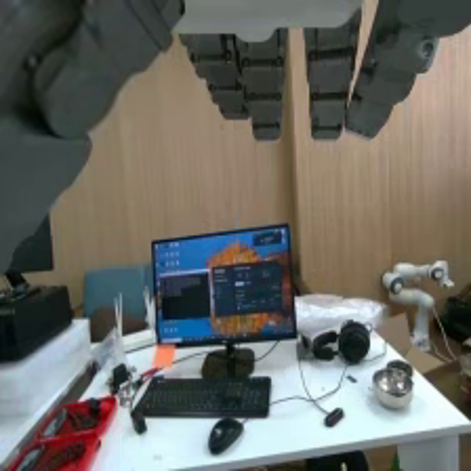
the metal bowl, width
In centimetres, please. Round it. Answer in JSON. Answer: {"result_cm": 11}
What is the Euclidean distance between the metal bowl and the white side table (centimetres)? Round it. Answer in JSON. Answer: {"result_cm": 28}
